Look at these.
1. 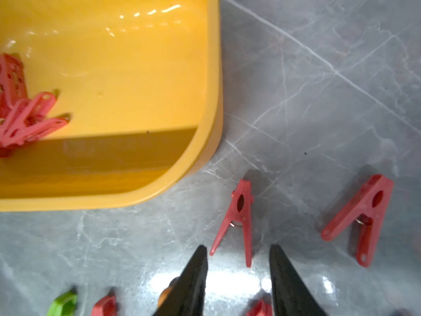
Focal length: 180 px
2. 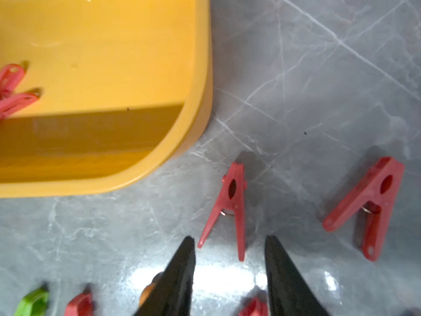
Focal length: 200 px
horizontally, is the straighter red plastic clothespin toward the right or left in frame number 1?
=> Left
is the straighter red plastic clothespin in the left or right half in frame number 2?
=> Left
